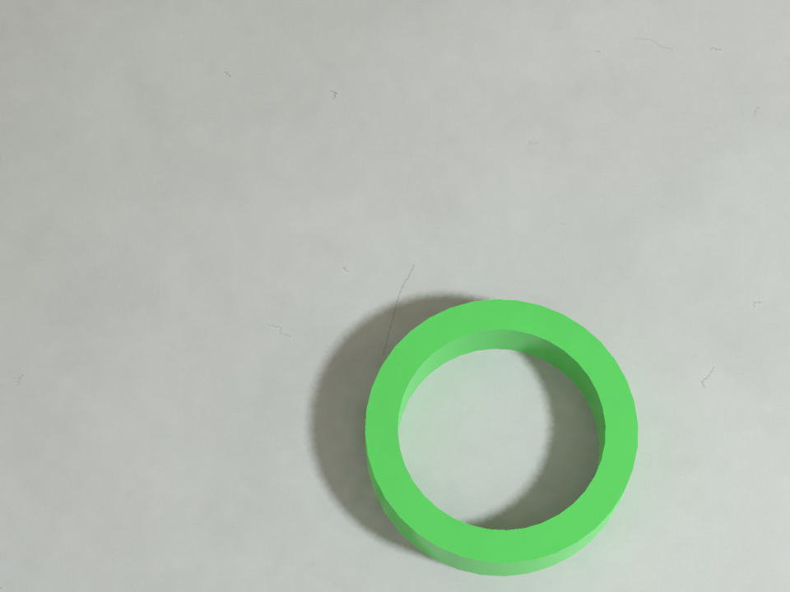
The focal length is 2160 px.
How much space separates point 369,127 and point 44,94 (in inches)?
5.11

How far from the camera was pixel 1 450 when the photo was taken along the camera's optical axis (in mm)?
810

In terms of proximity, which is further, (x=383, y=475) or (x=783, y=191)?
(x=783, y=191)

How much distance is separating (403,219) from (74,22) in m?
0.157

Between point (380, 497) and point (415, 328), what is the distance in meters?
0.064

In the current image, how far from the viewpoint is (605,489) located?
0.781m

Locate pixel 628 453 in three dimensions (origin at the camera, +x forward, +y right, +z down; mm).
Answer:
(786, 85, 57)

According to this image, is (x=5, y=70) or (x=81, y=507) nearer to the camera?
(x=81, y=507)

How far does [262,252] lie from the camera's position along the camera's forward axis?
83.6cm

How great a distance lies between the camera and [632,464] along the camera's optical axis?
78.4 cm

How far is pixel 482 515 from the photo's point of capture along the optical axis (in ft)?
2.633

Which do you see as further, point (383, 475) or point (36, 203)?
point (36, 203)

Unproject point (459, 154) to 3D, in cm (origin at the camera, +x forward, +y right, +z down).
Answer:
(85.0, 2.5, -5.6)

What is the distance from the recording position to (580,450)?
811mm

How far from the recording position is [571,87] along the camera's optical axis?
859 mm

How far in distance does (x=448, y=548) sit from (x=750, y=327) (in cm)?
15.1

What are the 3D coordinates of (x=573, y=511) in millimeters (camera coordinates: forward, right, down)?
(779, 65, 78)

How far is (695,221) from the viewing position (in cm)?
84.1

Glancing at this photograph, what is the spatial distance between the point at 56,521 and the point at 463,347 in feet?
0.542

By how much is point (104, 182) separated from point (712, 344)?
0.800ft

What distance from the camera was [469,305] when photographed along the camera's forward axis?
0.804 meters
